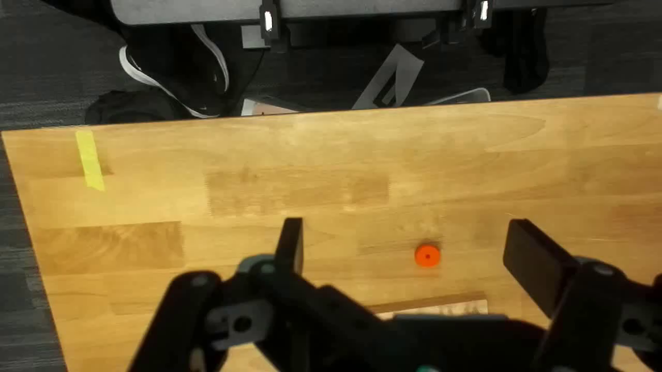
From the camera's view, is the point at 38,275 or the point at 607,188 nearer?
the point at 607,188

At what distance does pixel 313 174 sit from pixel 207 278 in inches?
17.89

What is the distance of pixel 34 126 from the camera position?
1.349 m

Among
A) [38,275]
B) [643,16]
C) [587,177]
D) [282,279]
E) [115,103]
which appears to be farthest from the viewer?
[38,275]

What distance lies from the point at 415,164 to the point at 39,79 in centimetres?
140.1

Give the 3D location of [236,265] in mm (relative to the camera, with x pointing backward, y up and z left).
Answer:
(-595, -123, 150)

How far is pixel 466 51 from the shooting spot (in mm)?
1290

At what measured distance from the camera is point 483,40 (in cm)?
125.2

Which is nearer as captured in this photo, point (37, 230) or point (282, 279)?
point (282, 279)

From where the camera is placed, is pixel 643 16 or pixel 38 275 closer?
pixel 643 16

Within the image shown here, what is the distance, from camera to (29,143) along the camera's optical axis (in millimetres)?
553

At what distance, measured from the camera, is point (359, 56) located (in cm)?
129.1

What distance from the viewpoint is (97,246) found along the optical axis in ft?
1.949

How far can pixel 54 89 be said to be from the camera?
1318mm

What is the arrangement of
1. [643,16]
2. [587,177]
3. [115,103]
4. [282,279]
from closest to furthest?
[282,279]
[587,177]
[115,103]
[643,16]

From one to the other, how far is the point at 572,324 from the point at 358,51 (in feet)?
4.270

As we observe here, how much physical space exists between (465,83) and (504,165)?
2.794 ft

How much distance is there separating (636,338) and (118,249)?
644 millimetres

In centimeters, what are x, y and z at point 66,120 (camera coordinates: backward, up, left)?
(-134.3, 24.0, 93.9)

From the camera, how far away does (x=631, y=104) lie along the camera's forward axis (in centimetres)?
54.0

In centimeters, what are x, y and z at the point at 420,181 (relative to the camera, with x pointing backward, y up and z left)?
(-56.3, 1.0, -13.1)

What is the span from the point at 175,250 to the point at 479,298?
0.489 metres

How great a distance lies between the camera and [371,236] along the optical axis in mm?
584
